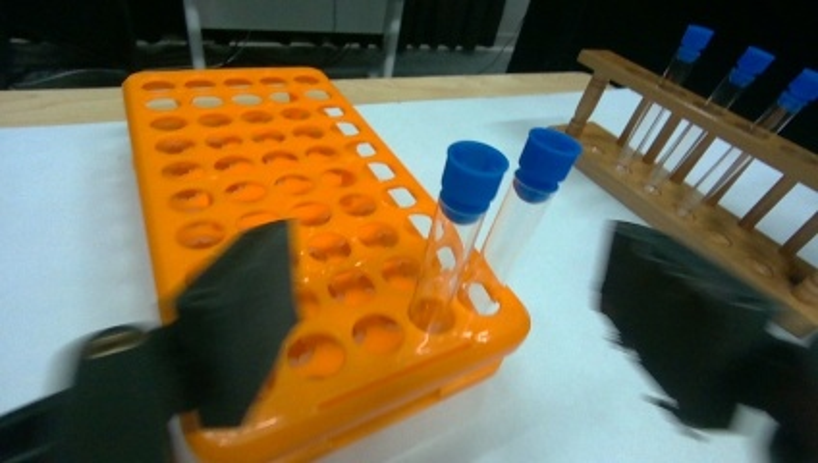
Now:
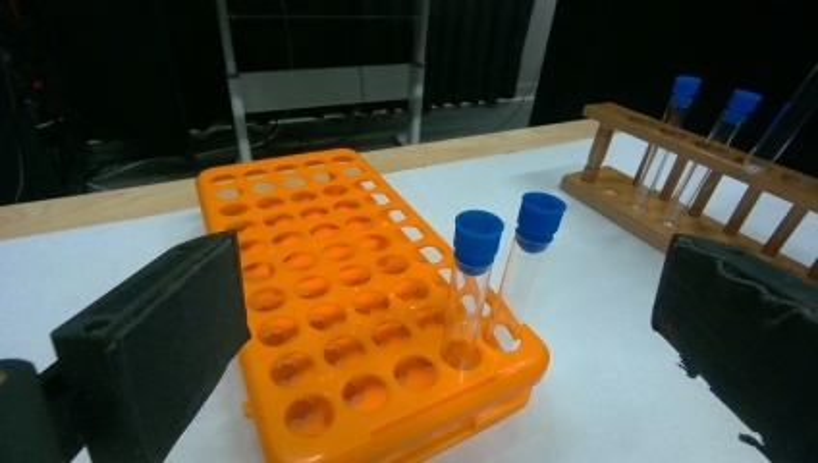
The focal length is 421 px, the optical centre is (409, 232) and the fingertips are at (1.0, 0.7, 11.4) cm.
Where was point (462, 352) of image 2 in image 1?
[433, 312]
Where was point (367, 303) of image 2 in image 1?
[324, 248]
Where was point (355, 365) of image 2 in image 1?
[306, 319]
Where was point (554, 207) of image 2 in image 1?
[566, 147]
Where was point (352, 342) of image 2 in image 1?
[303, 291]
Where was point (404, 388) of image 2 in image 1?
[362, 350]
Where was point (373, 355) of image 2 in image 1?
[328, 309]
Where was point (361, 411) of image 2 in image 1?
[310, 375]
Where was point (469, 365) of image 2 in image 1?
[441, 328]
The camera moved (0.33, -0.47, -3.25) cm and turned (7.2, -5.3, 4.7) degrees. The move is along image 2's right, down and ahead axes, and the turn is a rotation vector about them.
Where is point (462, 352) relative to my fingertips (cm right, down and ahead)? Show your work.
Match in image 1: (433, 312)
Lens distortion: small
Without the rotation = (433, 312) rotated by (-7.2, 5.3, -4.7) degrees = (483, 366)
Disparity in x = 483 - 462 = 21 px
Pixels from centre = 483 - 409 = 74 px
Depth = (focal length · move right - pixels from centre · move ahead) / disparity = (421 · 0.33 - 74 · (-3.25)) / 21 = (138.93 - (-240.5)) / 21 = 379.43 / 21 = 18.1 cm
Right of the camera = (x - centre x) · depth / focal length = (462 - 409) · 18.1 / 421 = 2.3 cm
Down from the camera = (y - centre y) · depth / focal length = (352 - 232) · 18.1 / 421 = 5.2 cm
Offset = (right, down, depth) - fingertips = (2.3, 5.2, 18.1) - (1.0, 0.7, 11.4) = (1.3, 4.5, 6.7) cm
Between the fingers? no
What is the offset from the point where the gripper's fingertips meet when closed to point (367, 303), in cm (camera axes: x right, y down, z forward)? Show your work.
Match in image 1: (324, 248)
Lens distortion: small
Without the rotation = (324, 248) rotated by (-7.2, 5.3, -4.7) degrees = (367, 306)
Disparity in y = 306 - 303 = 3 px, too small to triangulate
Depth by eye ≈ 20.9 cm
Right of the camera = (x - centre x) · depth / focal length = (367 - 409) · 20.9 / 421 = -2.1 cm
Down from the camera = (y - centre y) · depth / focal length = (303 - 232) · 20.9 / 421 = 3.5 cm
Offset = (right, down, depth) - fingertips = (-2.1, 3.5, 20.9) - (1.0, 0.7, 11.4) = (-3.1, 2.8, 9.5) cm
Between the fingers? no
